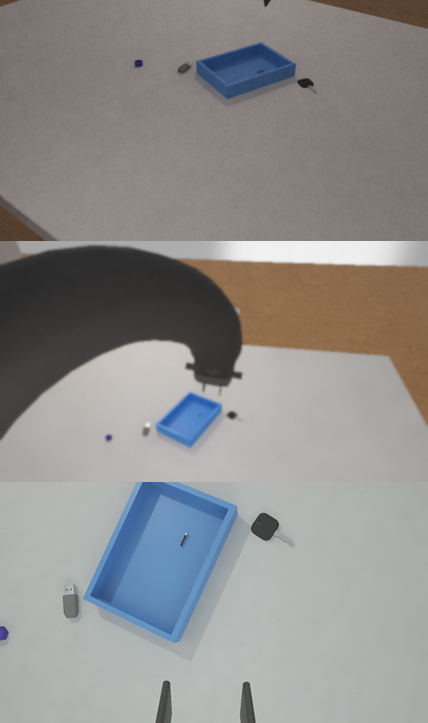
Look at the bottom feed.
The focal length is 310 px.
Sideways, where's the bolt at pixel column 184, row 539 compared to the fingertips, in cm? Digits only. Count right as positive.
-2.8

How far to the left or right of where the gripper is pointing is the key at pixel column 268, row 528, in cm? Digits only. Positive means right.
+6.6

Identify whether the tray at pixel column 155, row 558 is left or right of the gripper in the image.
left

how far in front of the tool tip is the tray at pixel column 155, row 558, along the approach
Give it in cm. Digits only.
23.9

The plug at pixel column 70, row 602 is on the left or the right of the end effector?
left

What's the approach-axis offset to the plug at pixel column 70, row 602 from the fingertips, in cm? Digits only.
21.7

